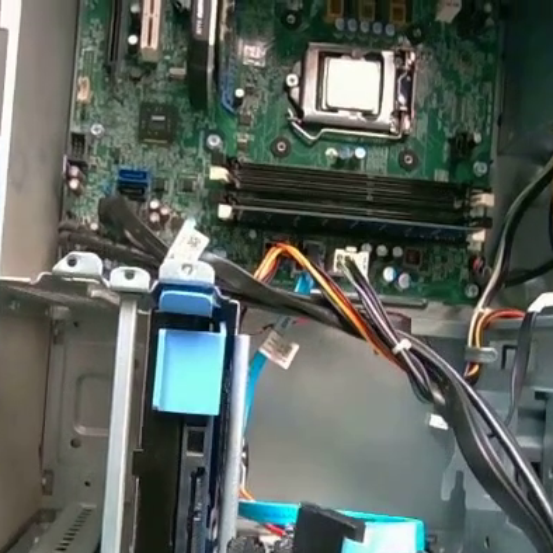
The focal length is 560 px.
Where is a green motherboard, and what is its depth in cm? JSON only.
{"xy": [139, 122], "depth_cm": 31.1}
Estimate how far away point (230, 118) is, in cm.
31.6
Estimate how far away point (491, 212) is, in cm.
32.9
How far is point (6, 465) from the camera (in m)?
0.249
